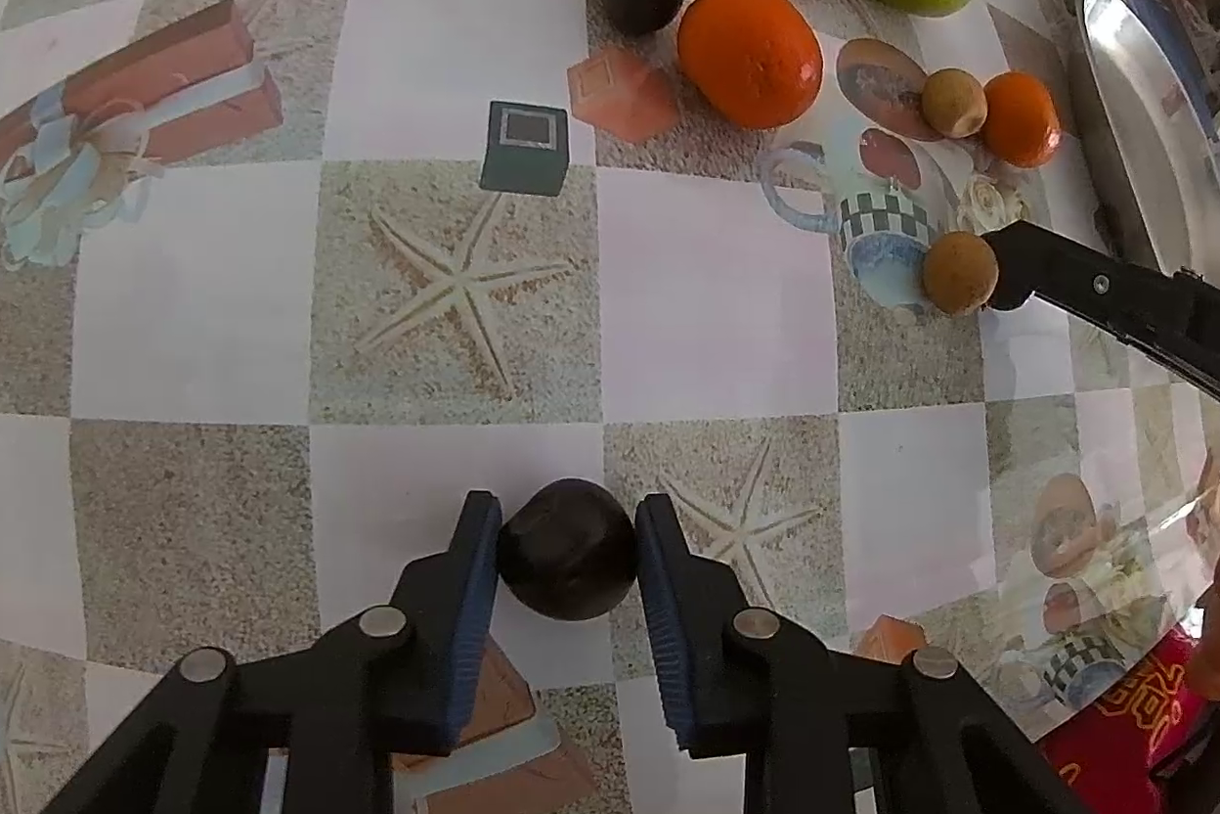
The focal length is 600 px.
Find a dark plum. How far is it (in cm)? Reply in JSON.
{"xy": [568, 550], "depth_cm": 11.1}
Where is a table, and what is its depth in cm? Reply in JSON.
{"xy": [452, 52], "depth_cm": 14.0}
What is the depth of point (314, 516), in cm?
12.2
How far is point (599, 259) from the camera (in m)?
0.141
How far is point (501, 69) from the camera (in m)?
0.142
